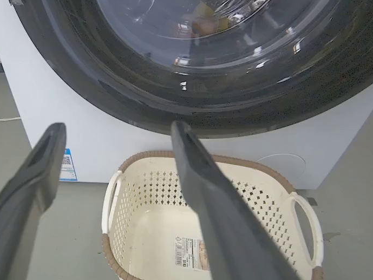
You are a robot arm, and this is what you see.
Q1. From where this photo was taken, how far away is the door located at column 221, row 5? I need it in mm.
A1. 372mm

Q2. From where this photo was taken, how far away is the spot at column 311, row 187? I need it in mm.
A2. 653mm

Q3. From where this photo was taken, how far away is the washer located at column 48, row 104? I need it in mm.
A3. 421mm

